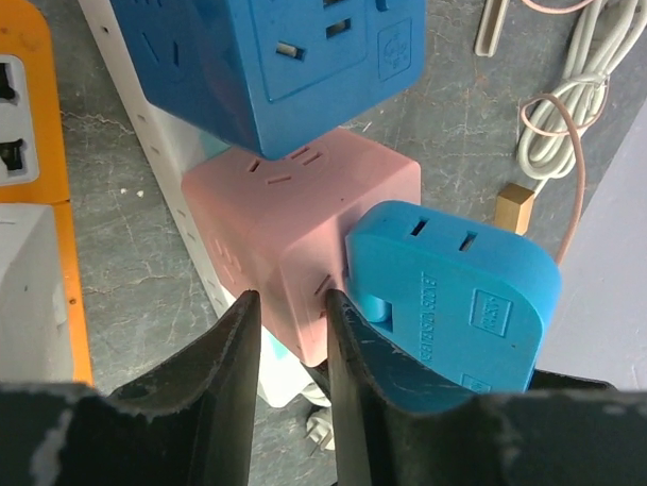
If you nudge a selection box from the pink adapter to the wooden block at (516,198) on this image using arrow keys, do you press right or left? right
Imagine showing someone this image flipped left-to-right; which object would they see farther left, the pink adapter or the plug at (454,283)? the plug
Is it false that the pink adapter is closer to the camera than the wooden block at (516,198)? no
